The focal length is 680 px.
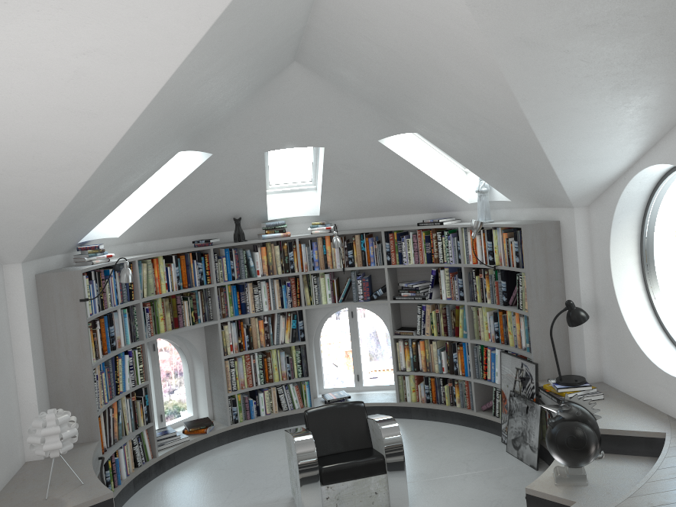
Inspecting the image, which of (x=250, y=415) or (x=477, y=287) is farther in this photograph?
(x=250, y=415)

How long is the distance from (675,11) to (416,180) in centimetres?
367

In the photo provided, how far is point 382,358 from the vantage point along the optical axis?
32457mm

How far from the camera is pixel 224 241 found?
24.3ft

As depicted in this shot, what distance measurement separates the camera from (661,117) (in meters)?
4.19

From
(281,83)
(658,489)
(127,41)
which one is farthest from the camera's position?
(281,83)

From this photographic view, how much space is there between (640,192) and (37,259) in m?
4.70

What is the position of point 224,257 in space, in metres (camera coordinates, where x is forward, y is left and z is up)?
(7.08, 1.18, -0.04)

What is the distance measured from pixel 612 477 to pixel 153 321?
4.22 meters

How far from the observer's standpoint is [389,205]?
7.28 m

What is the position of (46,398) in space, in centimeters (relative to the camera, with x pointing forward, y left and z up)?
(532, 226, -112)

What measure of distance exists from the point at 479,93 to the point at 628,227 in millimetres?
2117

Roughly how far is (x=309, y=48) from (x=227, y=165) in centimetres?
182

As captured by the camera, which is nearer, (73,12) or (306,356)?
(73,12)

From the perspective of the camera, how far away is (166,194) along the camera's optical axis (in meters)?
6.17

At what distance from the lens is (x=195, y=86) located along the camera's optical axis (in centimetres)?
365

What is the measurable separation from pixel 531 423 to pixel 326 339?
85.4 feet

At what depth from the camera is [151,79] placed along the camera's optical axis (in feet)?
10.1

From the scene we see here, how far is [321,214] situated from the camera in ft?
24.6

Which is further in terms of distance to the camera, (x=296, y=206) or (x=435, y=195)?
(x=296, y=206)

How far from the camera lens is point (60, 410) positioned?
14.8 ft

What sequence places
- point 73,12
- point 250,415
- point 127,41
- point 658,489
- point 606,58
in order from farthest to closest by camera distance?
point 250,415, point 658,489, point 606,58, point 127,41, point 73,12

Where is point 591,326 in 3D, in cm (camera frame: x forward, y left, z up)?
(565, -212, -61)
